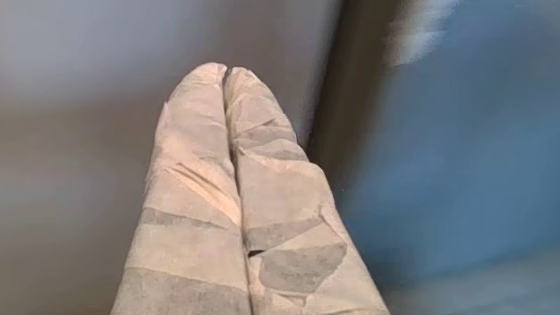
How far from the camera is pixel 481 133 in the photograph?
0.798 metres

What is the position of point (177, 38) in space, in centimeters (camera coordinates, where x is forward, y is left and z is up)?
(59.3, 10.8, 12.3)

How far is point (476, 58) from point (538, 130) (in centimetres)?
22.7

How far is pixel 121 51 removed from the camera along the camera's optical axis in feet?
1.887

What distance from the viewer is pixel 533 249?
4.046 feet

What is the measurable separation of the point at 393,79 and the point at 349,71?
79 mm

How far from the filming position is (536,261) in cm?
122.0

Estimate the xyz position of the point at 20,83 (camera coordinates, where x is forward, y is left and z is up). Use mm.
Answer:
(554, 263, 74)

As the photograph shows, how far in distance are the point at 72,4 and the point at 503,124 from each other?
1.813ft

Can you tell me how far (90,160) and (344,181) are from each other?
33.1 centimetres

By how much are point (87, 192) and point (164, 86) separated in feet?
0.652

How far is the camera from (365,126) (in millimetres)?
722

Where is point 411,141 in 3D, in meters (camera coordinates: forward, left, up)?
(0.753, -0.153, 0.020)

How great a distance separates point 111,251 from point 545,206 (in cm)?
71.4

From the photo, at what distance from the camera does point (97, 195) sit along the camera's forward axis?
745 millimetres

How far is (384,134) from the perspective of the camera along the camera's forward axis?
721mm

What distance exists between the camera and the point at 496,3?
0.606 m

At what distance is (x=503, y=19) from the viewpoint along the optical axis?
62.8 cm
